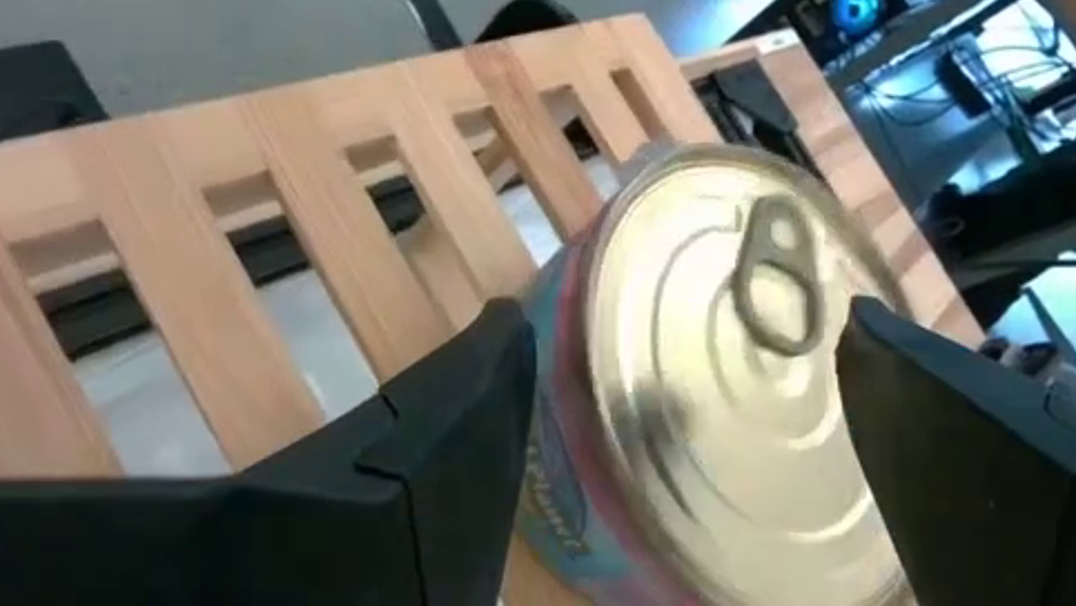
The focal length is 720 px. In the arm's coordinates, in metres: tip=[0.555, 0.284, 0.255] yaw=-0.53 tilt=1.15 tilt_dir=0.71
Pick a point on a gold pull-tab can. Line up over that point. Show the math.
Gold pull-tab can: pixel (722, 362)
Spot straight below the gripper: (683, 337)
Error right in the picture ≈ 0.007 m
Error up in the picture ≈ -0.003 m
Picture right, in the arm's axes = (cos(yaw), sin(yaw)) = (cos(-0.53), sin(-0.53)) = (0.863, -0.506)
Picture up, in the arm's axes = (-sin(yaw), cos(yaw)) = (0.506, 0.863)
Move = error right * picture right + error up * picture up = 0.007 * (0.863, -0.506) + (-0.003) * (0.506, 0.863) = (0.005, -0.006) m
New position = tip + move = (0.555, 0.284) + (0.005, -0.006) = (0.560, 0.278) m
Distance to move = sqrt(0.005^2 + (-0.006)^2) = 0.008 m
Lined up before moving (within 0.02 m)? 0.008 < 0.02, so yes
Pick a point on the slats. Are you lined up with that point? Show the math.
Slats: pixel (197, 268)
Spot straight below the gripper: (683, 337)
Error right in the picture ≈ -0.064 m
Error up in the picture ≈ 0.012 m
Picture right, in the arm's axes = (cos(yaw), sin(yaw)) = (cos(-0.53), sin(-0.53)) = (0.863, -0.506)
Picture up, in the arm's axes = (-sin(yaw), cos(yaw)) = (0.506, 0.863)
Move = error right * picture right + error up * picture up = -0.064 * (0.863, -0.506) + 0.012 * (0.506, 0.863) = (-0.049, 0.043) m
New position = tip + move = (0.555, 0.284) + (-0.049, 0.043) = (0.506, 0.327) m
Distance to move = sqrt((-0.049)^2 + 0.043^2) = 0.065 m
Lined up (within 0.02 m)? 0.065 >= 0.02, so no
